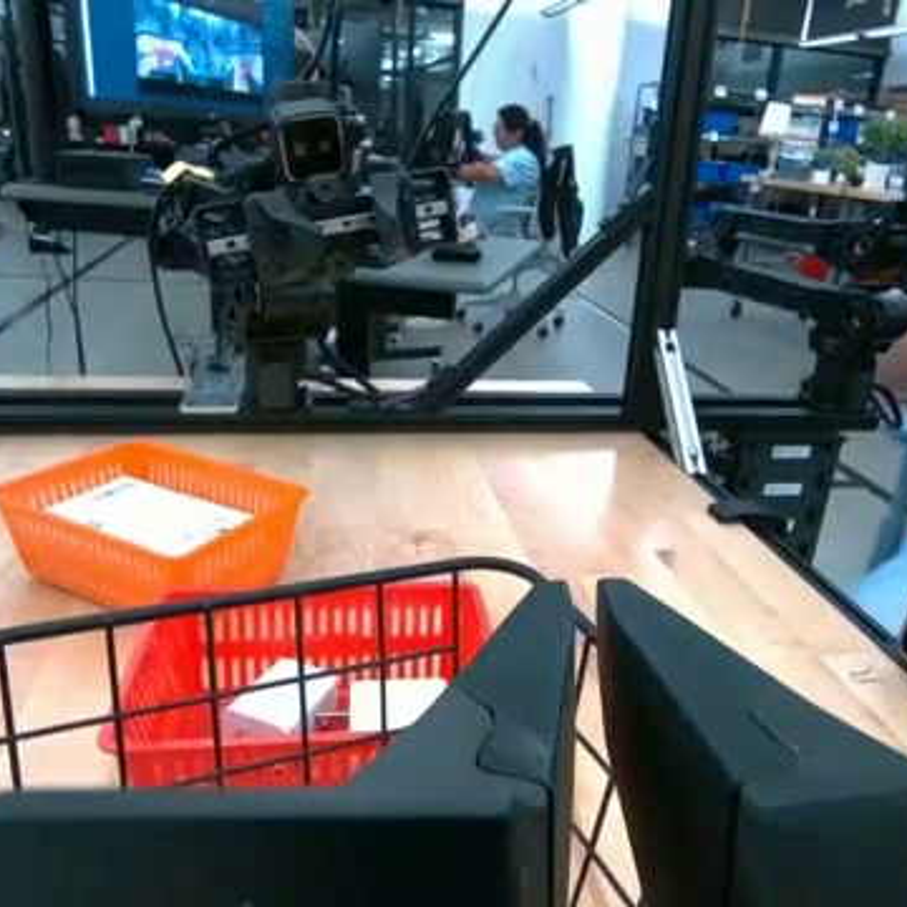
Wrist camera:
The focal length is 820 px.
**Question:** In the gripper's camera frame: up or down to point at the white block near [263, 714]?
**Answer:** down

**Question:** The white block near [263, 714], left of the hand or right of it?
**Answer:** left

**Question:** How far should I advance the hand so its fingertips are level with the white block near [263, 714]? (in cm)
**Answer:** about 19.6 centimetres

